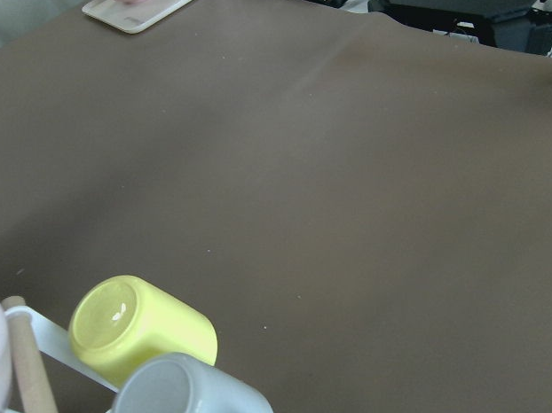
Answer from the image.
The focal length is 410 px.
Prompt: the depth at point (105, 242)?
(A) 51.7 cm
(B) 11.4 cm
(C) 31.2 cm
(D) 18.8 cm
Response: (A)

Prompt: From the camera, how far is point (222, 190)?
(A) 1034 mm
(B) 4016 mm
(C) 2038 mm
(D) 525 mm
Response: (D)

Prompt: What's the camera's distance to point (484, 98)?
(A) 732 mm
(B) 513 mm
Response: (B)

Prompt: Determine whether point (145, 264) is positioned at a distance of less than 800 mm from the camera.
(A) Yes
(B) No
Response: (A)

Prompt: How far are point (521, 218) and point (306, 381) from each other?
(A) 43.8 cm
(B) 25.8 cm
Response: (B)

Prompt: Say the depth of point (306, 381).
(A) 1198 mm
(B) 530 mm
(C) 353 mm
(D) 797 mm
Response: (C)

